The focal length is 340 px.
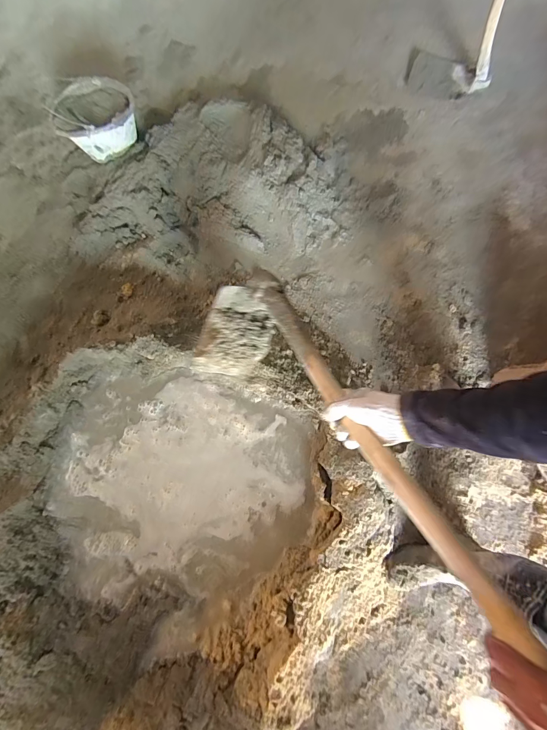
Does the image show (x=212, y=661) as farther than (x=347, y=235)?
No

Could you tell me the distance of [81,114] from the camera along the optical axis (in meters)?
1.102

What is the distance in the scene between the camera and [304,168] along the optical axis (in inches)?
44.37

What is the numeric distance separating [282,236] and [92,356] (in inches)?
27.34

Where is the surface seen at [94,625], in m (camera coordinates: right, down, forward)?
(-0.421, 0.612, 0.800)

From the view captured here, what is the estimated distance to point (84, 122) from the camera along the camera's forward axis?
1098 mm

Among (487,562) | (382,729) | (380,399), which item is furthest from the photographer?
(382,729)

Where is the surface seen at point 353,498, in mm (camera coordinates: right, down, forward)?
(186, 312, 791)

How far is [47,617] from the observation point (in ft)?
2.596

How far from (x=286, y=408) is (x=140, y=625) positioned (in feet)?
2.011

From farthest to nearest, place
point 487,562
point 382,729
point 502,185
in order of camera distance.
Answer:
point 502,185, point 382,729, point 487,562

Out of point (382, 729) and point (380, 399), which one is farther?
point (382, 729)

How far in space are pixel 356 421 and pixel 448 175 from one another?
1.141m

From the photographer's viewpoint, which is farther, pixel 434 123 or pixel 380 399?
pixel 434 123

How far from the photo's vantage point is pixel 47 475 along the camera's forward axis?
0.869 m

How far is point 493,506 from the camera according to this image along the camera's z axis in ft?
3.161

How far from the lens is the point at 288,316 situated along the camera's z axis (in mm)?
648

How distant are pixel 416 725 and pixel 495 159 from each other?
1.752 metres

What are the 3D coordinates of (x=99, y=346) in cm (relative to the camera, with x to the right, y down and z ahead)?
(-45.4, -4.9, 89.1)

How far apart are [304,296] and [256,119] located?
628 millimetres

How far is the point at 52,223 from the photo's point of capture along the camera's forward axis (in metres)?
1.173

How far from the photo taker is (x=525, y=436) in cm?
37.1

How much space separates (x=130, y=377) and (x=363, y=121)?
3.999ft
